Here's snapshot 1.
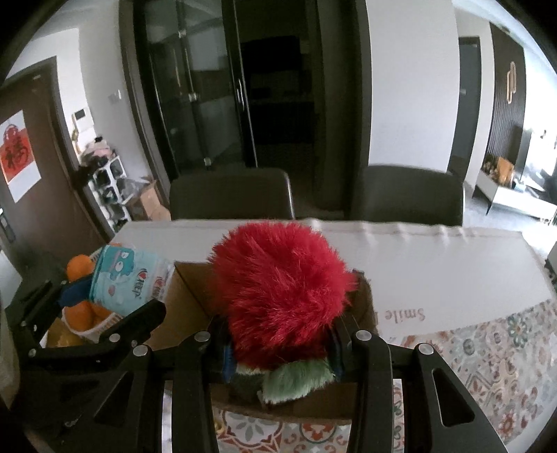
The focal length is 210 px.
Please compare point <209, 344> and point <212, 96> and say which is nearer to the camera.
point <209, 344>
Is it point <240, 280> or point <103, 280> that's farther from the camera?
point <103, 280>
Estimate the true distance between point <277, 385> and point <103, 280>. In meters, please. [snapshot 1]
~0.146 metres
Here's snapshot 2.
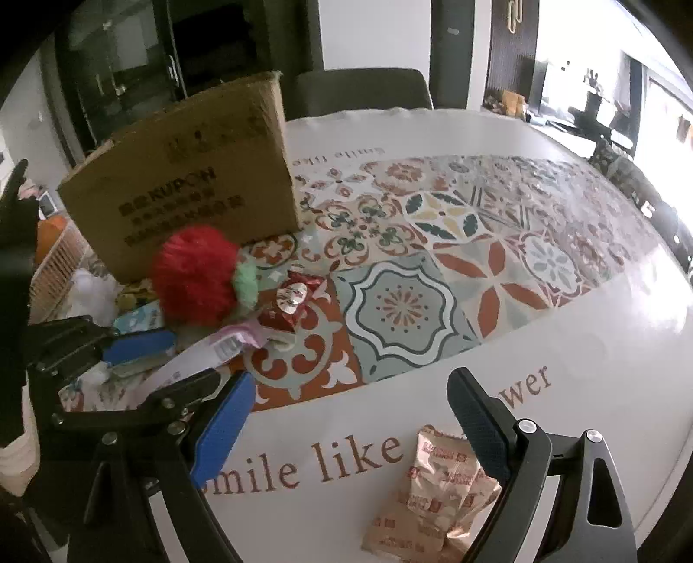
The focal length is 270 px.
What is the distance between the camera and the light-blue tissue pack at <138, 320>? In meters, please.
~0.174 metres
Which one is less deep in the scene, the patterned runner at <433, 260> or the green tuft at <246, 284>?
the green tuft
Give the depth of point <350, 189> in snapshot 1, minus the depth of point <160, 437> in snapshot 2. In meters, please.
1.492 metres
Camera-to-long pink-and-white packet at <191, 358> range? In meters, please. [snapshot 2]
~0.161 metres
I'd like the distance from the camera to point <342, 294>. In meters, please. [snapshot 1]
~0.094 metres
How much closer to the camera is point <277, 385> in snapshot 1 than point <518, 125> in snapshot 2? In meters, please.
0.443 metres
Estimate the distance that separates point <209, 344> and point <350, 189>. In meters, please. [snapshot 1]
~1.631 metres
